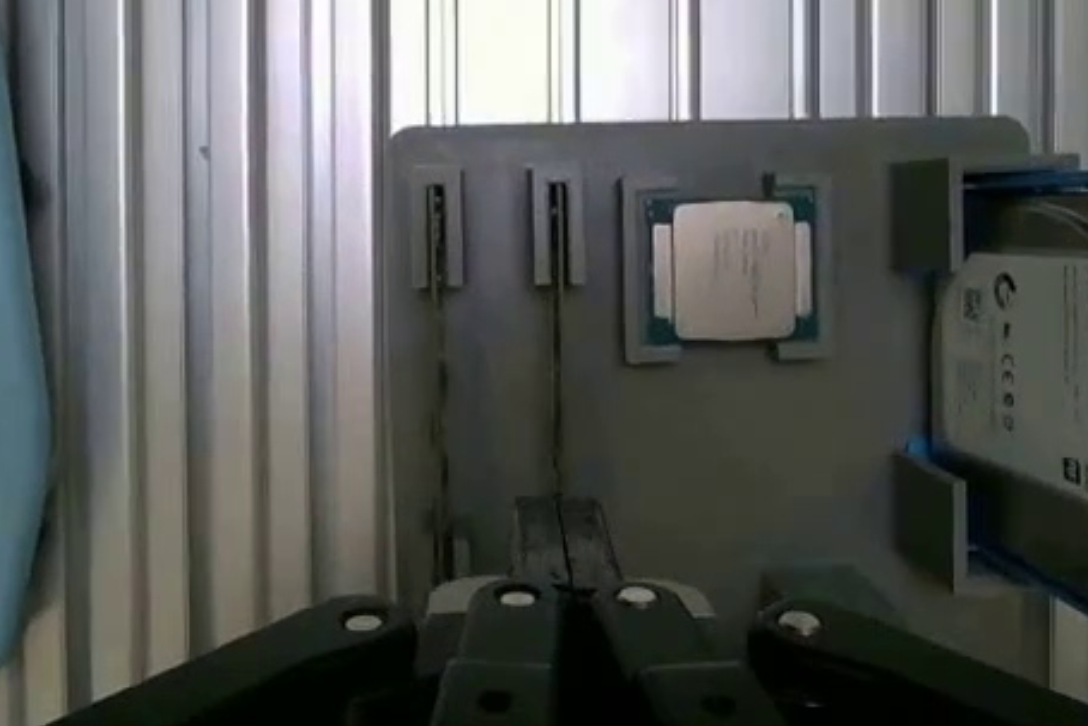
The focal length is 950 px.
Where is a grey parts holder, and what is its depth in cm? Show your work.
Position in the image: (734, 461)
Opposite edges: (390, 406), (926, 398)
Apparent span = √((926 - 390)² + (406 - 398)²) = 536 px
True span ≈ 17.3 cm
Distance from the camera = focal length × true span / apparent span = 950 × 17.3 / 536 = 30.7 cm
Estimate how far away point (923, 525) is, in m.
0.285
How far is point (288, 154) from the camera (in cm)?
30.8
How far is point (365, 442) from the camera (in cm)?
30.8
